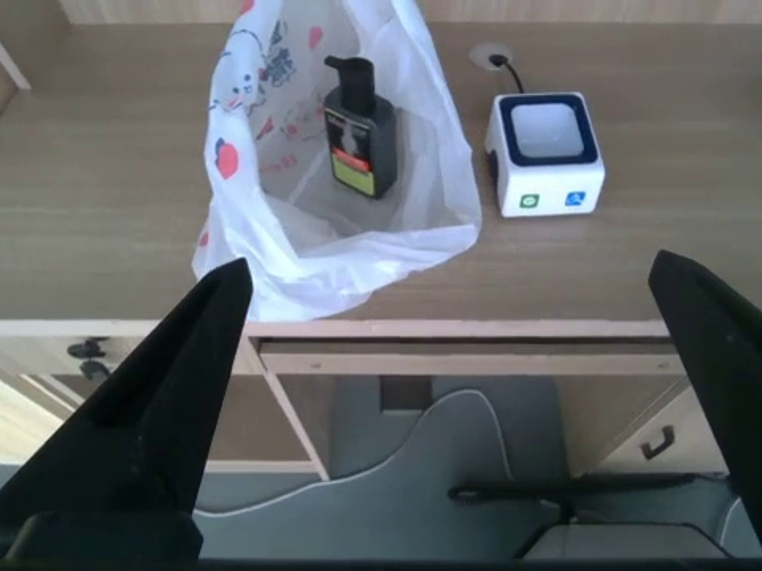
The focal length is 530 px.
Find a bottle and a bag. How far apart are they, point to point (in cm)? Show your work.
Bottle: pixel (359, 111), depth ≈ 46.8 cm
Bag: pixel (330, 252), depth ≈ 38.3 cm
Difference in the image plane ≈ 13.4 cm
Depth difference = 46.8 − 38.3 = 8.5 cm
Total distance = √(difference in the image plane² + depth difference²) = √(13.4² + 8.5²) = 15.9 cm
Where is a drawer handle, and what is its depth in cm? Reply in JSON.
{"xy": [651, 452], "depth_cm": 80.4}
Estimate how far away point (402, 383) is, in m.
1.210
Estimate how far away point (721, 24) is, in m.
0.734
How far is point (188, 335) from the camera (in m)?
0.099
